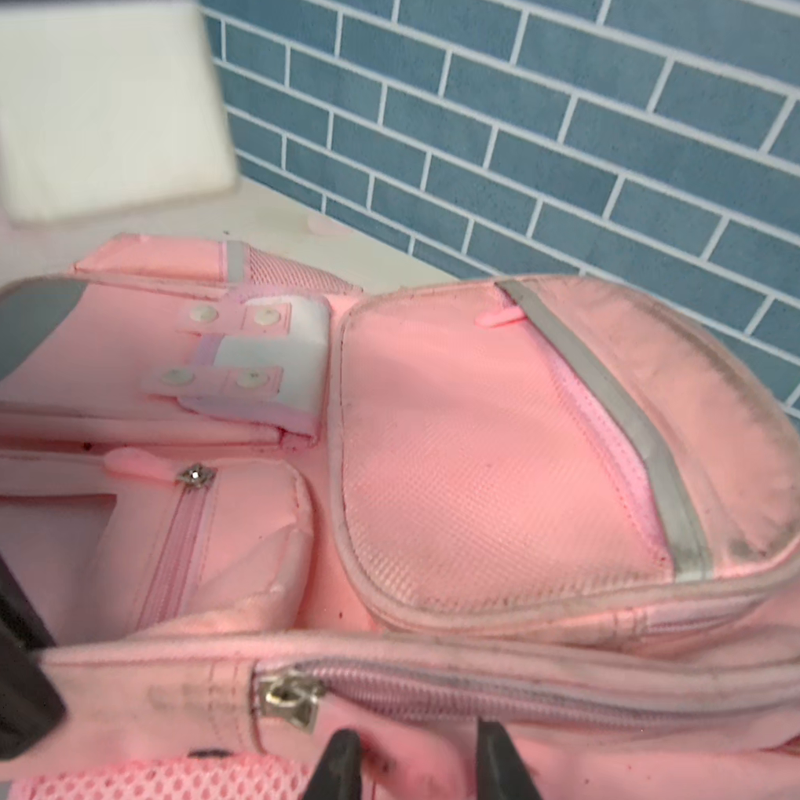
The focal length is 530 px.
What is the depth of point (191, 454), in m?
0.218
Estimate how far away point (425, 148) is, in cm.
54.0
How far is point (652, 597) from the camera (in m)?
0.134
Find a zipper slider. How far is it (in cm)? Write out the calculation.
Pixel: (290, 692)
Opposite edges: (256, 684), (318, 707)
Apparent size = √((318 - 256)² + (707 - 684)²) = 66 px
Real size ≈ 1.3 cm
Depth = focal length × real size / apparent size = 530 × 1.3 / 66 = 10.4 cm
